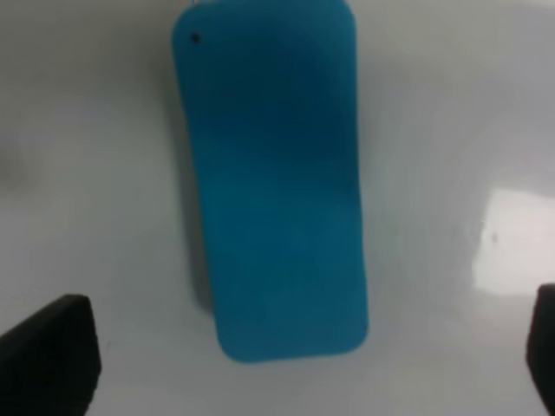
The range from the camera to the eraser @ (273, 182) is 6.1 in.
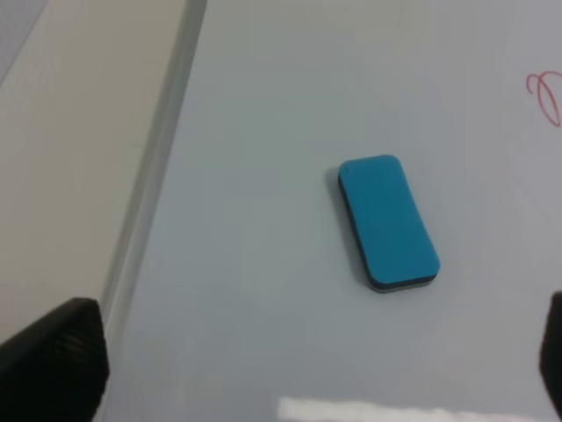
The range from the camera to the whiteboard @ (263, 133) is 18.1 in.
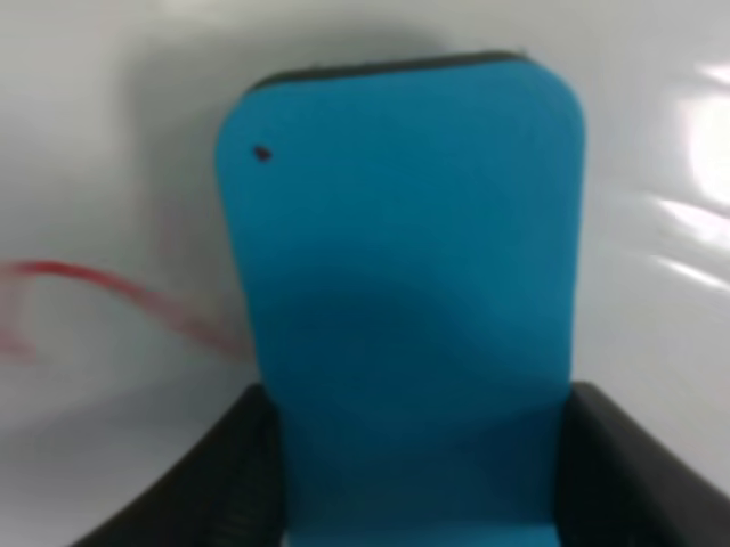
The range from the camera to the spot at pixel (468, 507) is 4.5 in.
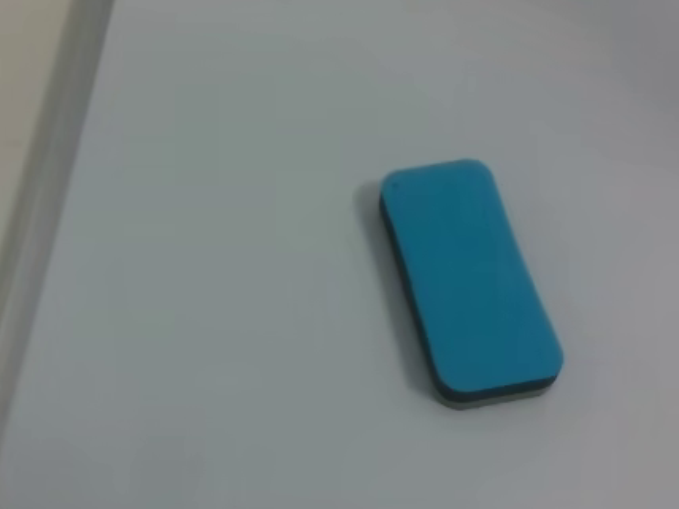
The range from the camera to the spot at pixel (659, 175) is 17.7 in.
